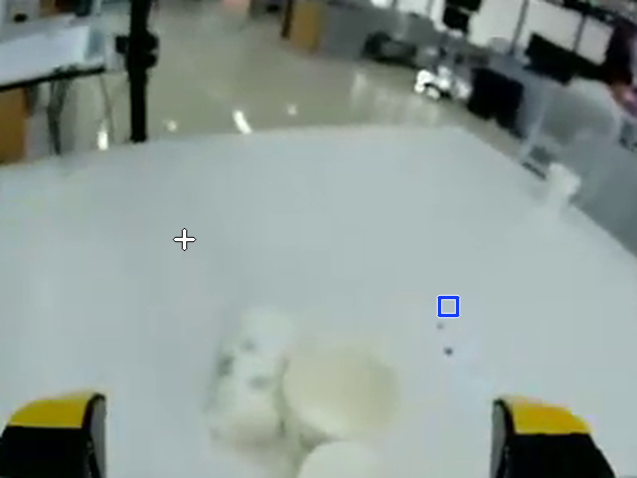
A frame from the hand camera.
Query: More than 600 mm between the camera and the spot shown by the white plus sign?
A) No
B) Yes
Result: A
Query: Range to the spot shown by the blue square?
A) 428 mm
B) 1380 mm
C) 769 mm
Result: A
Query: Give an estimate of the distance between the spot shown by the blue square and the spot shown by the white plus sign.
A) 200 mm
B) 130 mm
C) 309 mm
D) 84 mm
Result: C
